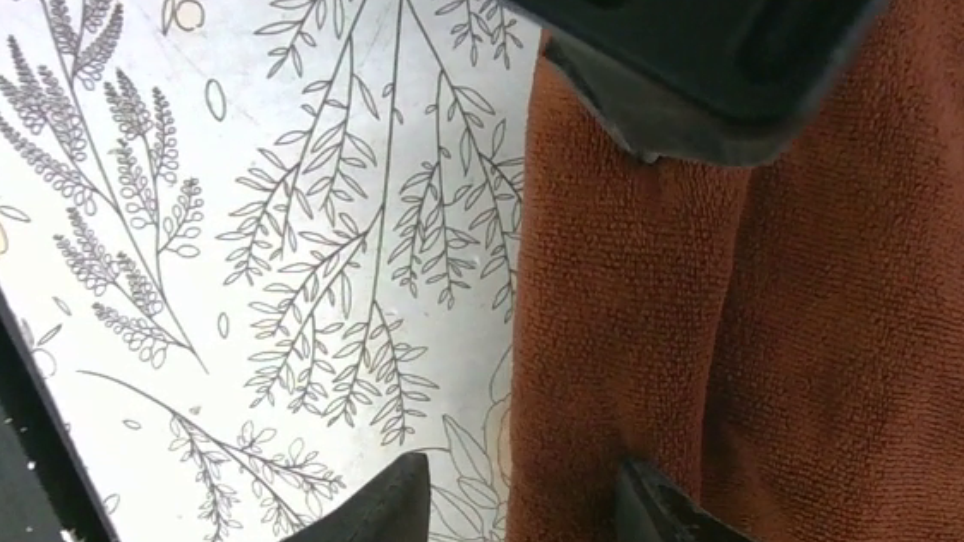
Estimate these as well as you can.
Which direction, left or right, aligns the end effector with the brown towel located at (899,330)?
right
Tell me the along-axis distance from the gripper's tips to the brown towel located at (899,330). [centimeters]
1.8
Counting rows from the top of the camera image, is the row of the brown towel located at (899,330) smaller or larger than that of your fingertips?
smaller
